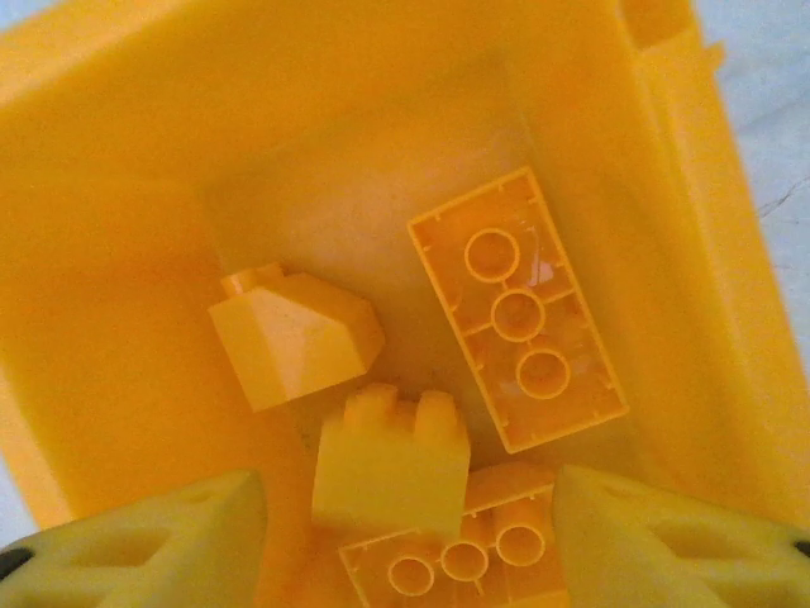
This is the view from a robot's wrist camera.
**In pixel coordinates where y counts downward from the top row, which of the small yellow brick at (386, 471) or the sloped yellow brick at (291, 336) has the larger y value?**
the small yellow brick

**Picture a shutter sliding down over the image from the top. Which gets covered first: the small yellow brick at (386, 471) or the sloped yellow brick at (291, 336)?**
the sloped yellow brick

